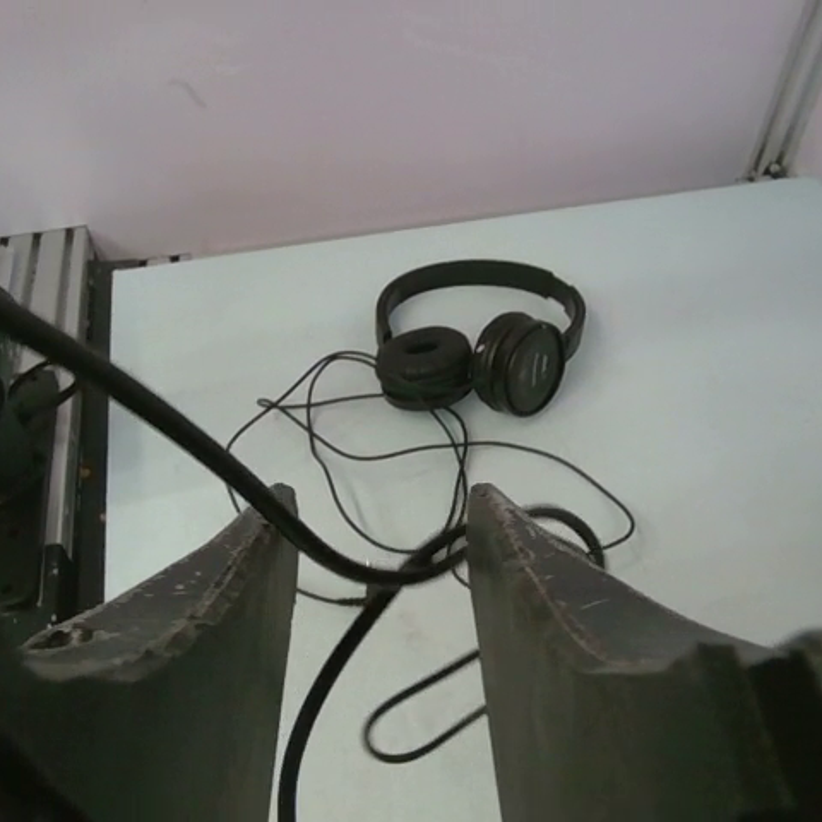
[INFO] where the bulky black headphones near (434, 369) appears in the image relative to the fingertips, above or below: above
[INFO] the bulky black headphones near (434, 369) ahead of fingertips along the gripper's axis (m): 0.25
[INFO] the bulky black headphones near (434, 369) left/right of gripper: right
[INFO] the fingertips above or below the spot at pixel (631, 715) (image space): above
